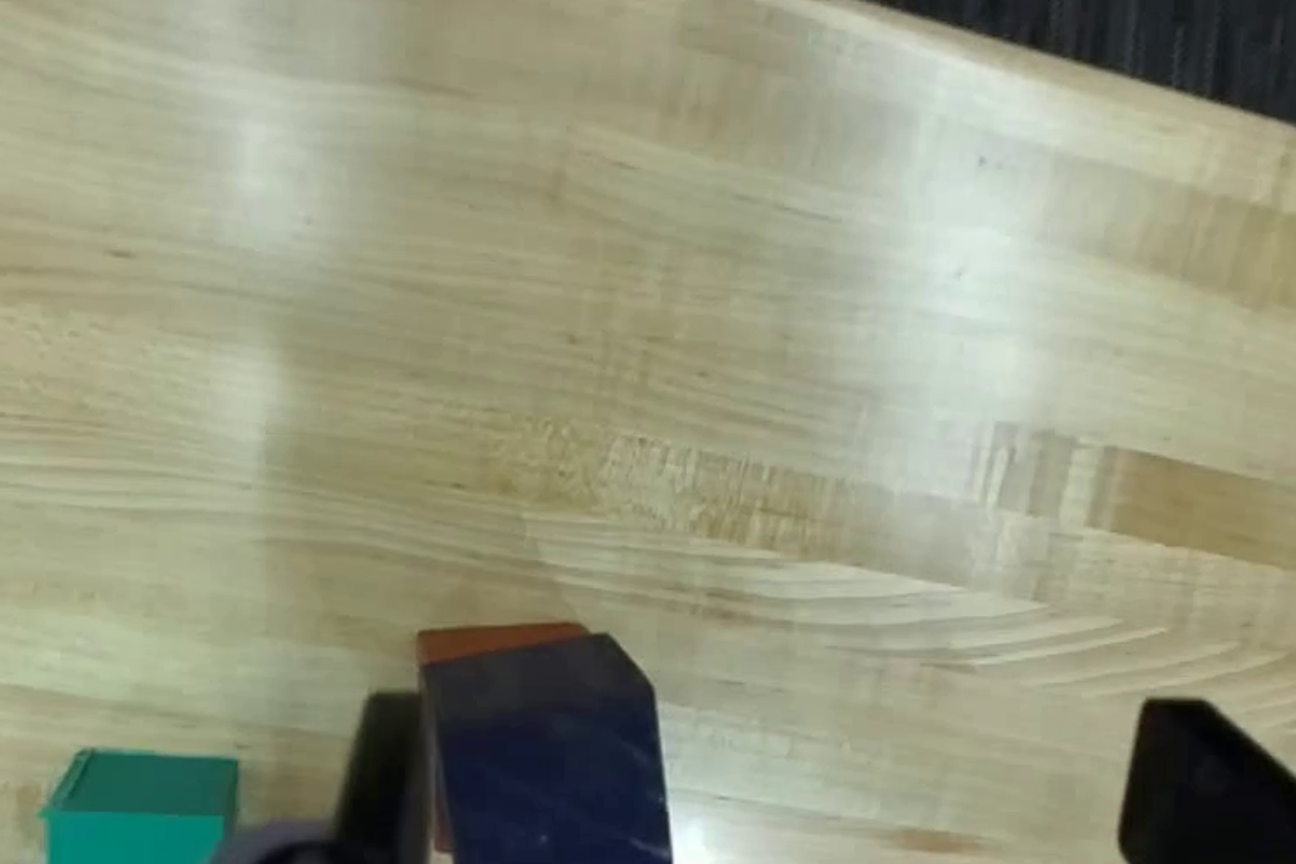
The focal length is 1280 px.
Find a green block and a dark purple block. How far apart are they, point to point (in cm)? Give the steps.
Green block: at (137, 814), depth ≈ 33.0 cm
Dark purple block: at (540, 709), depth ≈ 29.0 cm
Gap across the image ≈ 10.8 cm
Depth gap = 33.0 - 29.0 = 4.0 cm
Total distance = √(gap across the image² + depth gap²) = √(10.8² + 4.0²) = 11.5 cm
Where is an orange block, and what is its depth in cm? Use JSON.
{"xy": [448, 643], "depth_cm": 36.7}
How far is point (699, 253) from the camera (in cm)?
36.6
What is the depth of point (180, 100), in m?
0.338
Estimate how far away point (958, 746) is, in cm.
41.1
